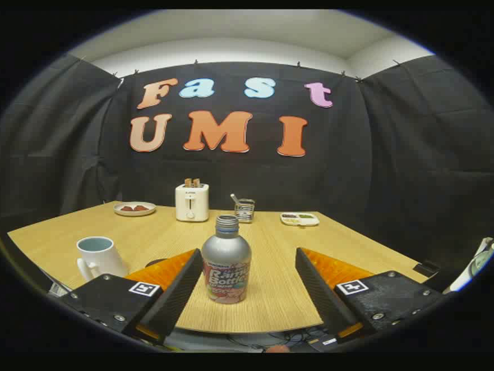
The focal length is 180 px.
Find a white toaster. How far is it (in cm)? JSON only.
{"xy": [192, 202], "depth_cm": 66.8}
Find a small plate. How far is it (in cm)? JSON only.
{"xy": [134, 208], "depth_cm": 73.1}
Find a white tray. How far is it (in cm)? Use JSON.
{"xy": [300, 219], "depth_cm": 69.4}
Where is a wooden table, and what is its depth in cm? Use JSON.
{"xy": [272, 293], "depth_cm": 25.5}
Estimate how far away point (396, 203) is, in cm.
68.8
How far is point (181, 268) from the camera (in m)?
0.107
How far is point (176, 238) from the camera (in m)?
0.498
